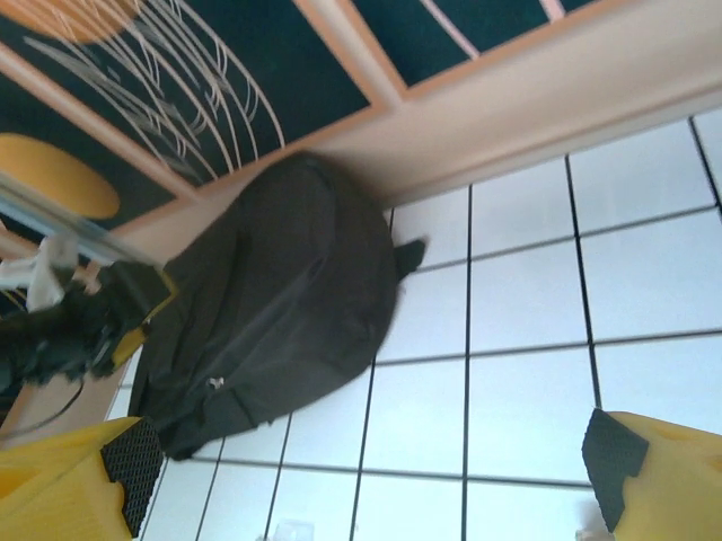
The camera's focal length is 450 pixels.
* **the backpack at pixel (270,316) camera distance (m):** 0.403
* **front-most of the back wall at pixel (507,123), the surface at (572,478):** surface at (572,478)
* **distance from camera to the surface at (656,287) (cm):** 33.0
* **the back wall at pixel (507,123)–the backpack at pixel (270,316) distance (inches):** 12.0
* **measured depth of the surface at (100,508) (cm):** 7.5
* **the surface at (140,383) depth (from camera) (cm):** 57.0
